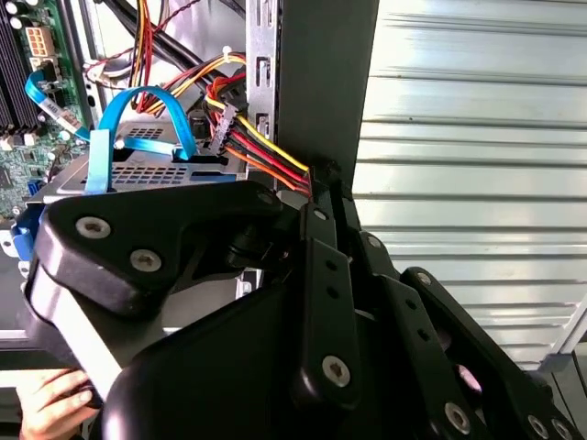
In camera coordinates, the spot at pixel (255, 159) has a depth of 160 millimetres.
The camera is separated from the spot at pixel (276, 162) by 157 millimetres.
From where the picture was taken, the spot at pixel (62, 338) is about 77 millimetres away.
The depth of the spot at pixel (128, 20) is 225 millimetres.
From the look of it, the spot at pixel (239, 238) is 110 millimetres from the camera.
The distance from the camera to the spot at pixel (485, 205) is 388 millimetres.
Straight-line distance, the spot at pixel (276, 162) to the spot at pixel (62, 338): 104 millimetres.
The camera depth at the spot at pixel (315, 46) is 136 millimetres.
